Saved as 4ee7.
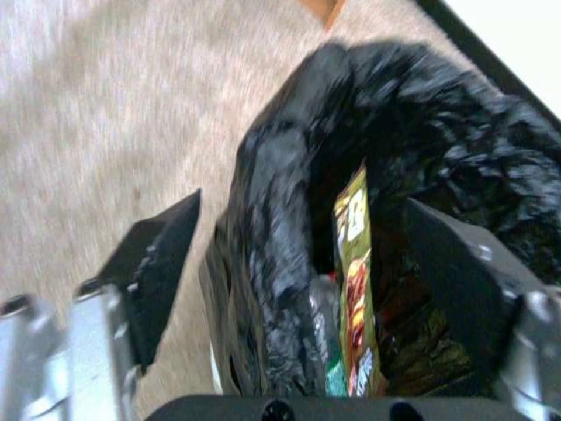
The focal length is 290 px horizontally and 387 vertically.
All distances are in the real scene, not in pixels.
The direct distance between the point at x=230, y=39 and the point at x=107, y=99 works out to 0.214 metres.
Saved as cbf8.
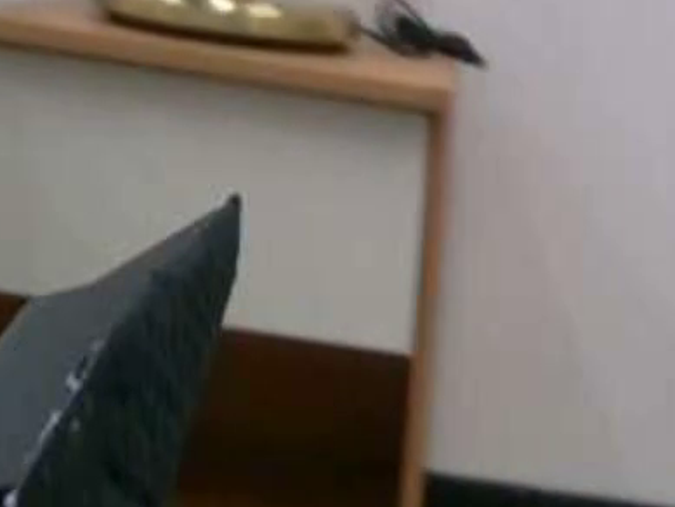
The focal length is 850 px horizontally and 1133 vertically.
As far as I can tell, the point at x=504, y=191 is 0.974 metres from the camera.
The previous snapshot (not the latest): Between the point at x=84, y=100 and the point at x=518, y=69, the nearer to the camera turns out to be the point at x=84, y=100.
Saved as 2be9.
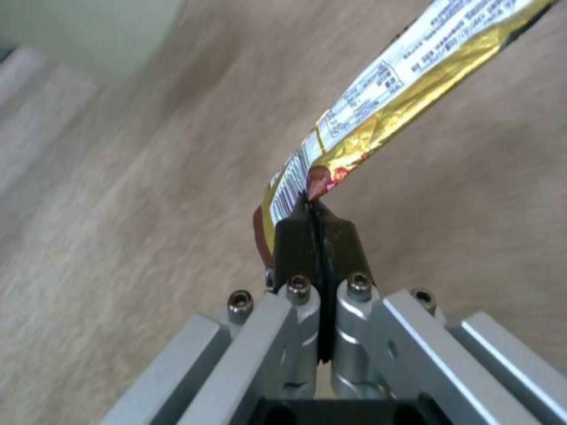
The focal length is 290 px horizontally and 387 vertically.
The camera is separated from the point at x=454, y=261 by 0.220 metres.
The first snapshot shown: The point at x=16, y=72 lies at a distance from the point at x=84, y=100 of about 0.073 metres.
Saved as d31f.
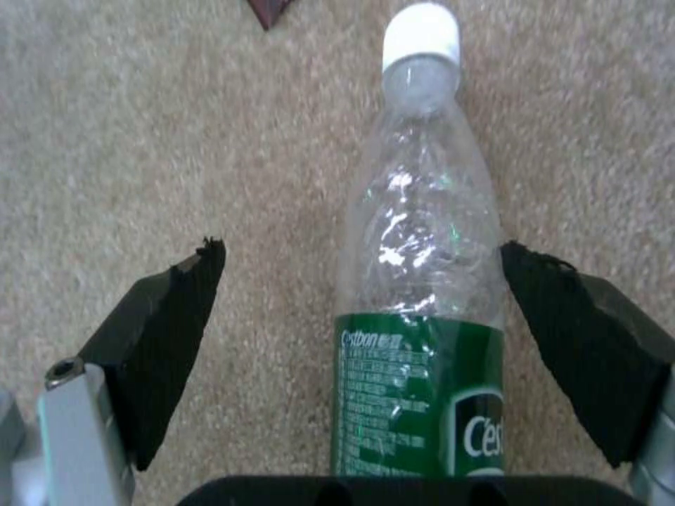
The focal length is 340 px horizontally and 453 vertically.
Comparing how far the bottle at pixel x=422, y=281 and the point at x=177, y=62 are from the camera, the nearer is the bottle at pixel x=422, y=281.
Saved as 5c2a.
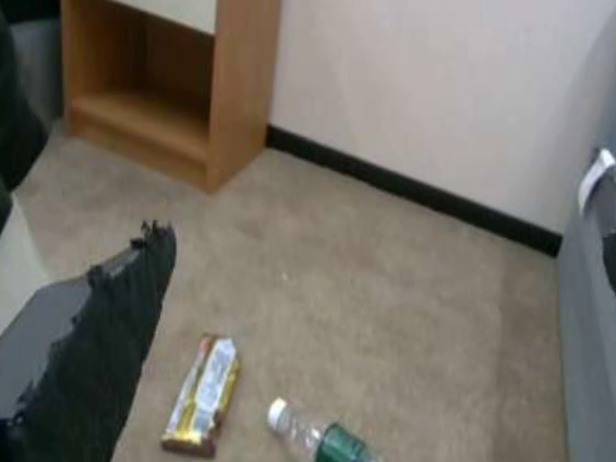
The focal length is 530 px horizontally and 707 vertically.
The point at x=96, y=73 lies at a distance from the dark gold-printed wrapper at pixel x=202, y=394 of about 0.853 metres.
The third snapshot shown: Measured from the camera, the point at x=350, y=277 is 0.097 metres away.
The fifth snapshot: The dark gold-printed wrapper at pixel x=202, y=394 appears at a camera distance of 0.768 metres.
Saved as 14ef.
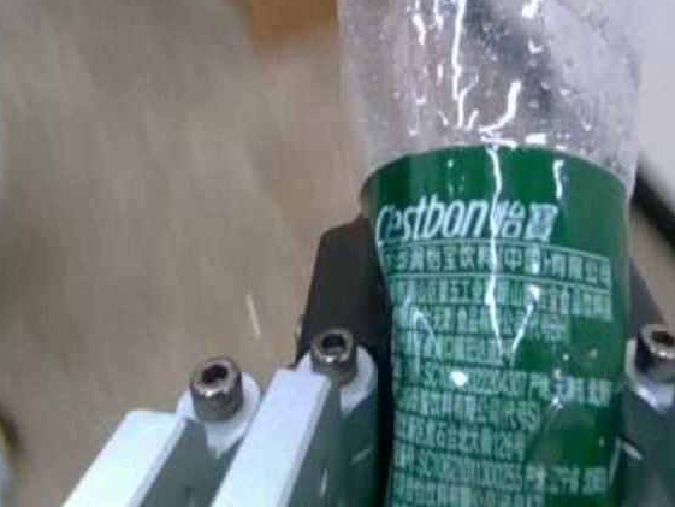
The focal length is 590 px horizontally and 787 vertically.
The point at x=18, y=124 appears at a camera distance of 0.646 metres.
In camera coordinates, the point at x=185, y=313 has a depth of 0.572 metres.
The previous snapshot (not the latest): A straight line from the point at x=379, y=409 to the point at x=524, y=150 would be 0.725 metres long.
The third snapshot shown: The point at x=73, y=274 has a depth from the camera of 0.324 metres.
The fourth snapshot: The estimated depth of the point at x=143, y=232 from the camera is 0.199 metres.
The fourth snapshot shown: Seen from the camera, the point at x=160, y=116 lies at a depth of 0.204 metres.
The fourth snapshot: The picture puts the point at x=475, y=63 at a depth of 0.165 metres.
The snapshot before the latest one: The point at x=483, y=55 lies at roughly 1.267 metres from the camera.
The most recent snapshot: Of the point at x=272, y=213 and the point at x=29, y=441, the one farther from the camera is the point at x=272, y=213.
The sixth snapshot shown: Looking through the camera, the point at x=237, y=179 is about 0.655 metres away.
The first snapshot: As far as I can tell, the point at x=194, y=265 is 0.363 metres from the camera.
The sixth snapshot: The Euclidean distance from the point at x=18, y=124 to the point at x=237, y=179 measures 0.226 metres.
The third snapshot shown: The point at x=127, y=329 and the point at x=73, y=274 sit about 0.103 metres from each other.
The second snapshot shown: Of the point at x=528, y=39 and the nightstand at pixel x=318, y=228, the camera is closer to the nightstand at pixel x=318, y=228.
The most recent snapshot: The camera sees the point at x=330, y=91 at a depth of 0.741 metres.
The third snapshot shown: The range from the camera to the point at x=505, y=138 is 0.242 metres.
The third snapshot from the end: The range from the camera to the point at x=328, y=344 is 0.168 metres.
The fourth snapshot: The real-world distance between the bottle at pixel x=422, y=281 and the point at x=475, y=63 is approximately 0.101 metres.
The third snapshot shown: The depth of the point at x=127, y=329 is 0.279 metres.
